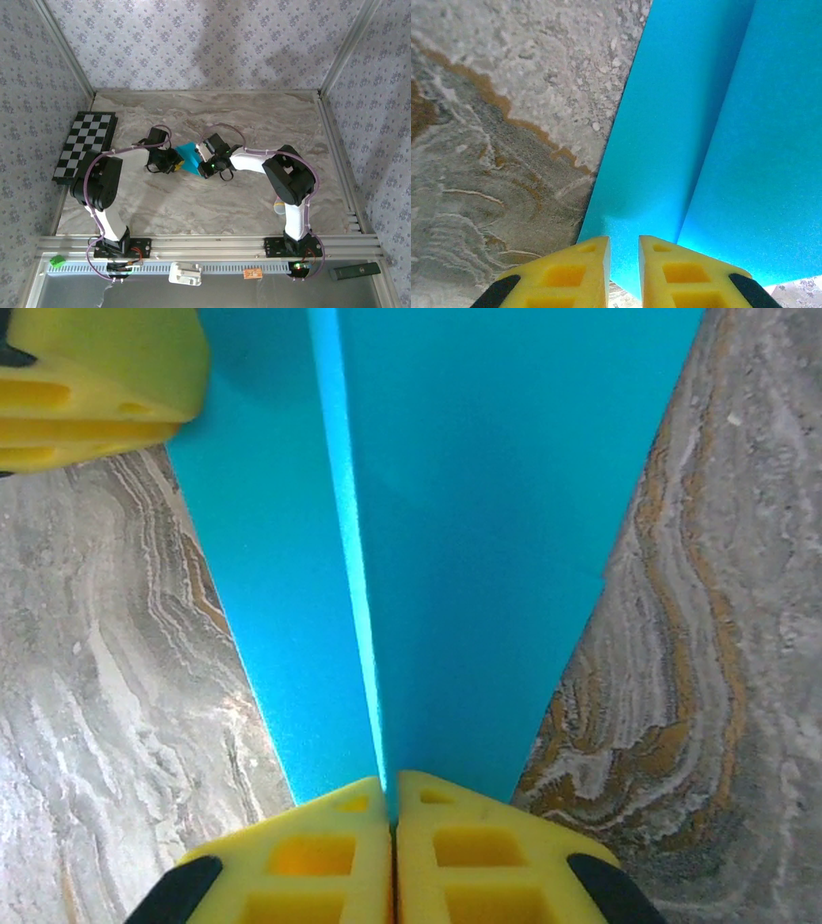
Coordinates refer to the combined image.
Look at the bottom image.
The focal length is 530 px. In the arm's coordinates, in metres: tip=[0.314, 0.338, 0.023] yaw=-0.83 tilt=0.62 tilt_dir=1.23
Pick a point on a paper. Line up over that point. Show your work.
Paper: pixel (497, 476)
Where the gripper would land: (402, 793)
Offset right in the image ≈ 0.019 m
Offset up in the image ≈ 0.055 m
Image right, in the arm's axes = (cos(yaw), sin(yaw)) = (cos(-0.83), sin(-0.83)) = (0.675, -0.738)
Image up, in the arm's axes = (-sin(yaw), cos(yaw)) = (0.738, 0.675)
Move = offset right × image right + offset up × image up = 0.019 × (0.675, -0.738) + 0.055 × (0.738, 0.675) = (0.053, 0.023) m
Goal = tip + move = (0.314, 0.338) + (0.053, 0.023) = (0.367, 0.361) m
Distance to move = √(0.053² + 0.023²) = 0.058 m
Lined up to begin with (within 0.02 m)? 0.058 ≥ 0.02, so no
